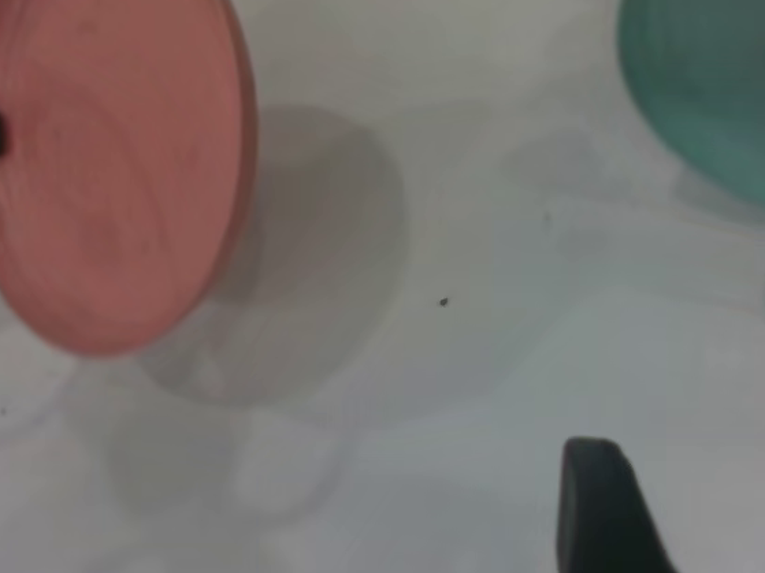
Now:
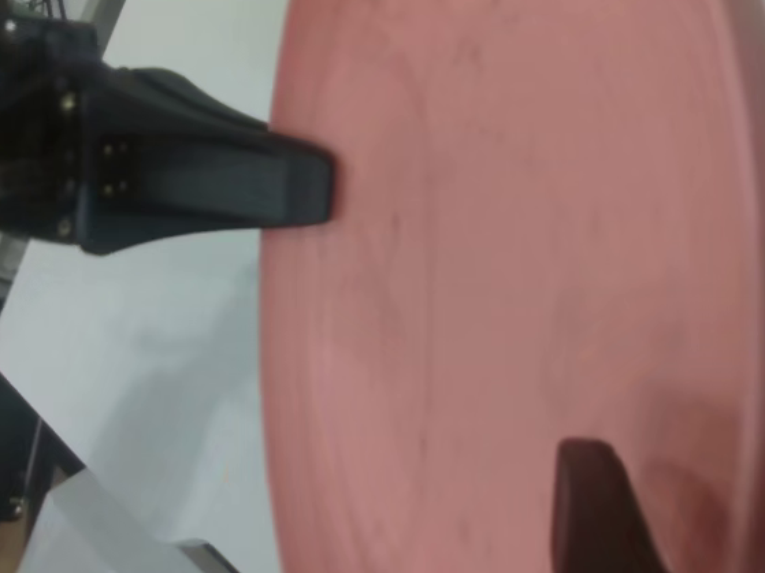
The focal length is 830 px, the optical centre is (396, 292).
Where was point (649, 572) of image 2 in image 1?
on the gripper
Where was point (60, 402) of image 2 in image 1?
out of view
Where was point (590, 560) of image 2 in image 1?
on the gripper
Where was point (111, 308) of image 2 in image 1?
out of view
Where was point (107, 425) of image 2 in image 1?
out of view
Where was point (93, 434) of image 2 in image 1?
out of view
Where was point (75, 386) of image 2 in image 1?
out of view
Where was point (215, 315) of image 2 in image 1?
out of view
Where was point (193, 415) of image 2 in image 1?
out of view
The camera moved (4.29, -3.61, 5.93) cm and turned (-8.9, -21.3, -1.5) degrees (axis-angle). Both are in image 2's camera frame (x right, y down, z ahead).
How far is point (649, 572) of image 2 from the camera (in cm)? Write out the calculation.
In image 1: it moves with the camera, so can't triangulate
Depth ≈ 8.9 cm
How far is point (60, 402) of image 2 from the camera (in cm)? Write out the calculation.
In image 1: out of view, so can't triangulate
Depth ≈ 69.3 cm
